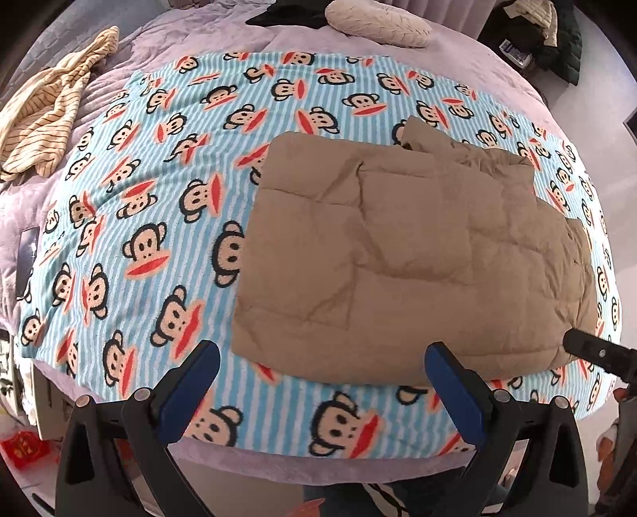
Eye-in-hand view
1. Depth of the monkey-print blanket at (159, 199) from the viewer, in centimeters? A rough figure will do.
29
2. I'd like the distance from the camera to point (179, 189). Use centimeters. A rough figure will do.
30
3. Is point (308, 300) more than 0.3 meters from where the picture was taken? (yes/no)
no
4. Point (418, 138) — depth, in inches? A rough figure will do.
12
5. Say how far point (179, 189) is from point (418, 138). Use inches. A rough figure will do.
14
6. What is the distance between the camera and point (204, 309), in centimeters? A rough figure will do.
25
